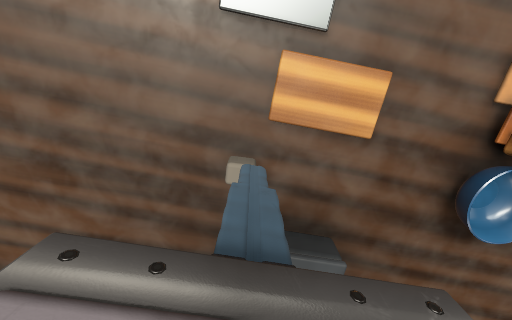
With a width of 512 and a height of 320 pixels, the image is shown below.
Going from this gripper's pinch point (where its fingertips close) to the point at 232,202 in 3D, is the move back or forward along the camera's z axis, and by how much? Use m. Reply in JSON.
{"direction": "back", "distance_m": 0.075}

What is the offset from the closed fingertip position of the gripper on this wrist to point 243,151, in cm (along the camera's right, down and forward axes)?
(-1.2, -2.6, 9.3)

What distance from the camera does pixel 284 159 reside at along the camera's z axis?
0.304 m

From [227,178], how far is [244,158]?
35mm

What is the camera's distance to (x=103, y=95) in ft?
0.915

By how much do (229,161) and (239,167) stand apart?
0.015 meters

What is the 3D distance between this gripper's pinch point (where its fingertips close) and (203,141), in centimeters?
11.5

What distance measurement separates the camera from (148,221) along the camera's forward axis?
0.330 m

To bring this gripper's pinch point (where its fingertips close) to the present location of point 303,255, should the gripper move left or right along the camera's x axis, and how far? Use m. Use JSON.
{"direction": "right", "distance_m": 0.061}

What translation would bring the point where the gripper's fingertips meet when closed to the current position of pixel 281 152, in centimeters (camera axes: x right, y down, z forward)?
(3.6, -2.5, 9.3)

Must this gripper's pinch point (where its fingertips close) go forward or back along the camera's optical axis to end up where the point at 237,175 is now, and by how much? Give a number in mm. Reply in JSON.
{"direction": "forward", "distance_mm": 65}

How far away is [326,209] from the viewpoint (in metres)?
0.326

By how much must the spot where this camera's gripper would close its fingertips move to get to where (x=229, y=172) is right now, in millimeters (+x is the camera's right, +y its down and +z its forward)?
(-27, -1, 64)

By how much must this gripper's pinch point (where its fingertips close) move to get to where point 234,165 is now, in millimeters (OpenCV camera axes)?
(-21, -9, 62)

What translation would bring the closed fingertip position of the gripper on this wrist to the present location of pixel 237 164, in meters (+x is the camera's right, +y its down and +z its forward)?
(-0.017, -0.010, 0.063)

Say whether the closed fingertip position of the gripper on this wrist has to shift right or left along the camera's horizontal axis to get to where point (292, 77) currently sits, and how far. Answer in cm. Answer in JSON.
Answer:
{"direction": "right", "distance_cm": 4.5}

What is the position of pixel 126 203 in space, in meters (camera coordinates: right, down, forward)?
(-0.176, 0.059, 0.321)

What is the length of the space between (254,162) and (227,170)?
3.5cm

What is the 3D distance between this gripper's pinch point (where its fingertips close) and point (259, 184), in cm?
4.4

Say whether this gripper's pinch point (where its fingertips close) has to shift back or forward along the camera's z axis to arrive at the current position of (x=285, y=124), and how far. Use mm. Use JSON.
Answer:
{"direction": "forward", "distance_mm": 83}
